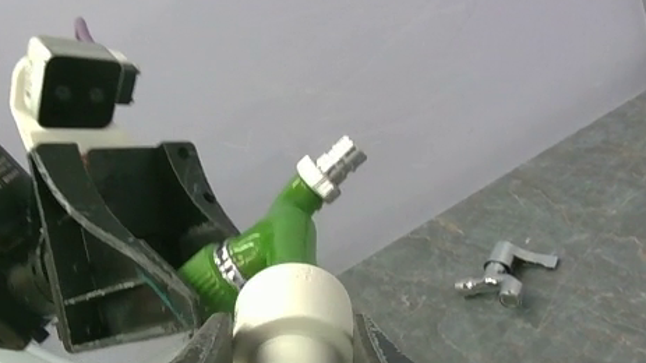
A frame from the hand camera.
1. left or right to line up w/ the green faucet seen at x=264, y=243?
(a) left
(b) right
(a)
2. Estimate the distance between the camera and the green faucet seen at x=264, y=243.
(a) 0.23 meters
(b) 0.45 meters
(a)
